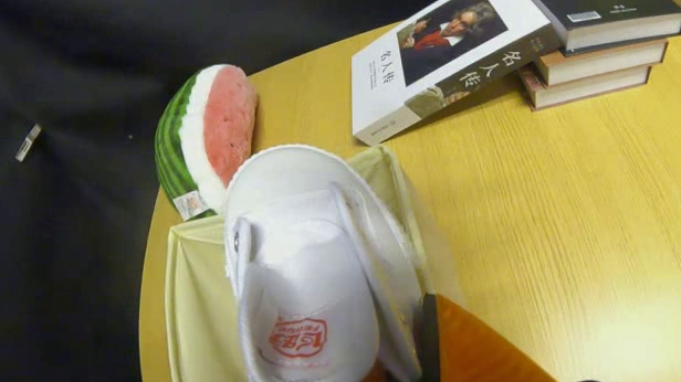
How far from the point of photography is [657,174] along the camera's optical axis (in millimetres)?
269

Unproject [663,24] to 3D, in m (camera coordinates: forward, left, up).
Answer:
(0.233, -0.343, 0.206)

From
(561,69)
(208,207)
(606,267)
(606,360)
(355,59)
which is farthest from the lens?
(355,59)

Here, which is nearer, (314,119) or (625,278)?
(625,278)

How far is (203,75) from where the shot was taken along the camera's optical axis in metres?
0.49

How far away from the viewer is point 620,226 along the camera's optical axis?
0.27 m

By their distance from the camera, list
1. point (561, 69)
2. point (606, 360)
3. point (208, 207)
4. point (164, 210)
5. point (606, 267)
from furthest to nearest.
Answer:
point (164, 210), point (208, 207), point (561, 69), point (606, 267), point (606, 360)

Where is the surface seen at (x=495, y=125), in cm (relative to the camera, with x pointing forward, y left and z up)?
(39.0, -18.1, 8.8)

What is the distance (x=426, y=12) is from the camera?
0.43 meters

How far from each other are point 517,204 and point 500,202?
19 millimetres

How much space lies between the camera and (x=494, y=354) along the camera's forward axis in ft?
0.31

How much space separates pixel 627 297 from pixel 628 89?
0.962ft

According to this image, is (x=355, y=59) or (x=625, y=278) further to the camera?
(x=355, y=59)

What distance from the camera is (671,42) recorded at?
1.034ft

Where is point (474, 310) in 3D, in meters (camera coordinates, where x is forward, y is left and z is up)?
(0.306, -0.119, -0.132)

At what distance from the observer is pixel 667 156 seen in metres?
0.27

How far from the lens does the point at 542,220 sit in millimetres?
315

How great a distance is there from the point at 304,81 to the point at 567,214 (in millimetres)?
470

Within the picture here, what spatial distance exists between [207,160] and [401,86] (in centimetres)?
26.2

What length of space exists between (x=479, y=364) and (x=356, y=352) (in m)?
0.04

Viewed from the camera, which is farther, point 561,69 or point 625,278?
point 561,69

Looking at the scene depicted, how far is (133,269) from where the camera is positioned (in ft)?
2.67

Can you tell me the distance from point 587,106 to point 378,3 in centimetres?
44.6
